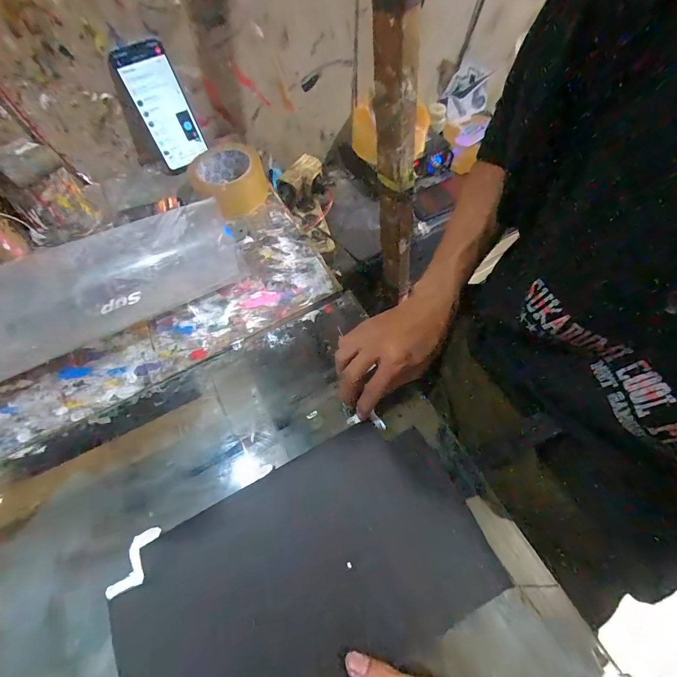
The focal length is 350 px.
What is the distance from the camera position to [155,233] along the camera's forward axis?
413mm

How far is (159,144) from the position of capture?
0.542 metres

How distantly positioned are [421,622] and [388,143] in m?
0.540

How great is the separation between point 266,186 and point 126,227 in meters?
0.211

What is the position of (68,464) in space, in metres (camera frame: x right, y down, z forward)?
(-0.289, 0.135, 0.376)

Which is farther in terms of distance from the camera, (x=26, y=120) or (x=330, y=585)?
(x=26, y=120)

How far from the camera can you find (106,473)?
372 mm

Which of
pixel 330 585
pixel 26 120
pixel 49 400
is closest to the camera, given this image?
pixel 330 585

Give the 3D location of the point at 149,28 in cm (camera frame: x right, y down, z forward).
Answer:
(-25.8, -42.4, 48.0)

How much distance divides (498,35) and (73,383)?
98.7cm

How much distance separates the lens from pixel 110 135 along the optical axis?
553mm

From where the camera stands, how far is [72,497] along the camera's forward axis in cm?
36.2

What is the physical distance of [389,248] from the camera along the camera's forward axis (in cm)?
63.7

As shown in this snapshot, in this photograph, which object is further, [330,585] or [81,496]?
[81,496]

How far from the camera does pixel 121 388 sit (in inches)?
16.25

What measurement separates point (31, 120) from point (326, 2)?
47.6cm

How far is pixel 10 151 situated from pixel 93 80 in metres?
0.149

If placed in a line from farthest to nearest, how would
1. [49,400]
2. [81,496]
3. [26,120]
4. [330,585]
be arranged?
1. [26,120]
2. [49,400]
3. [81,496]
4. [330,585]

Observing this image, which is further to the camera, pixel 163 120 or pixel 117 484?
pixel 163 120

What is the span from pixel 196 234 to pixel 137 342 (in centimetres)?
15.6

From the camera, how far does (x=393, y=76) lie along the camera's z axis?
44.1cm

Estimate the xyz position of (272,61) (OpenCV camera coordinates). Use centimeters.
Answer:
(-10.7, -45.0, 57.1)

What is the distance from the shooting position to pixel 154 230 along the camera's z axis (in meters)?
0.415
